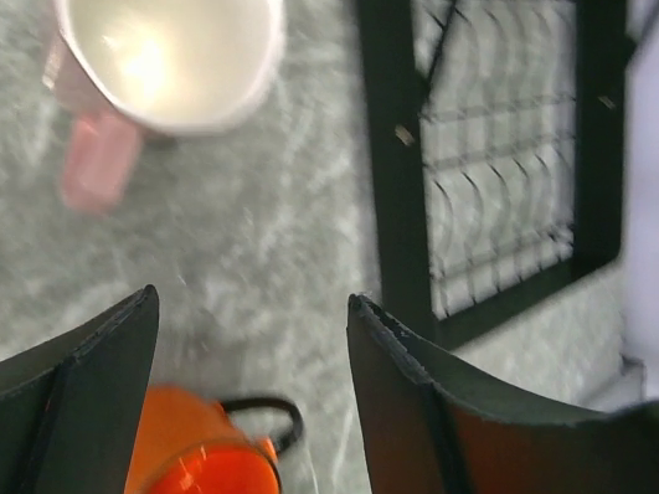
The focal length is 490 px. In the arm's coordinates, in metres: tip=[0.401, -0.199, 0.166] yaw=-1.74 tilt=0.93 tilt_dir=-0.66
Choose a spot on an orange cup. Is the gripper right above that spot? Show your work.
Orange cup: pixel (202, 483)
Where the gripper would land: (118, 252)
Gap right in the image ≈ 0.036 m
Gap up in the image ≈ -0.134 m
Image right, in the arm's axes = (cos(yaw), sin(yaw)) = (cos(-1.74), sin(-1.74)) = (-0.168, -0.986)
Image up, in the arm's axes = (-sin(yaw), cos(yaw)) = (0.986, -0.168)
Move = gap right · image right + gap up · image up = 0.036 · (-0.168, -0.986) + (-0.134) · (0.986, -0.168) = (-0.138, -0.013) m
Goal = tip + move = (0.401, -0.199) + (-0.138, -0.013) = (0.263, -0.212) m
Length of the move = √((-0.138)² + (-0.013)²) = 0.139 m
Lined up (within 0.02 m)? 0.139 ≥ 0.02, so no
